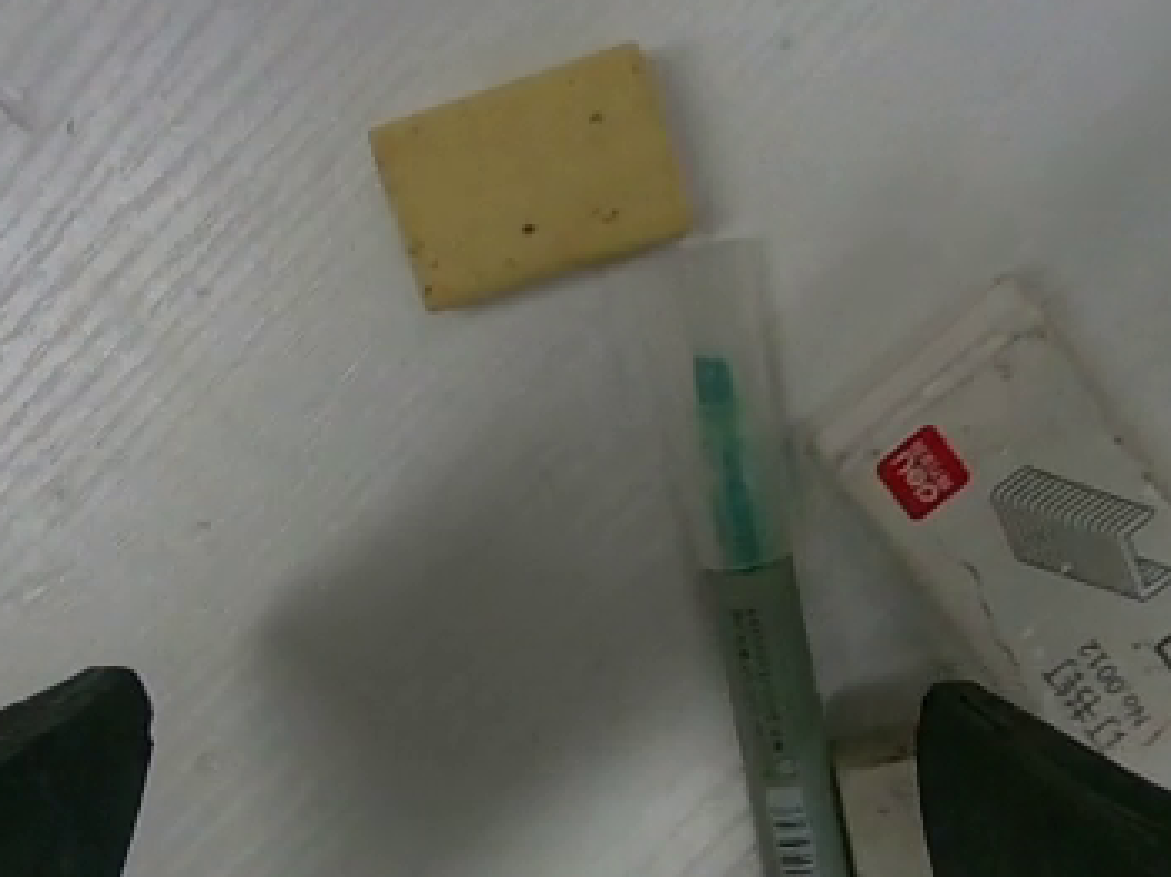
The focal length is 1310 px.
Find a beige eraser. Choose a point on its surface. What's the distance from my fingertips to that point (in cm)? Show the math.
Where the fingertips would meet: pixel (523, 701), depth ~ 14.9 cm
Beige eraser: pixel (523, 182), depth ~ 14.6 cm
Ahead = object depth - fingertip depth = 14.6 - 14.9 = -0.3 cm
Right of the fingertips ~ 0.0 cm
Down from the fingertips ~ -5.8 cm
Distance = sqrt(ahead**2 + right**2 + down**2) = sqrt((-0.3)**2 + 0.0**2 + (-5.8)**2) = 5.8 cm
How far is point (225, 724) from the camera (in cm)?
17.3
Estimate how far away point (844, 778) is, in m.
0.16
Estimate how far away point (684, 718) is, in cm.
17.2
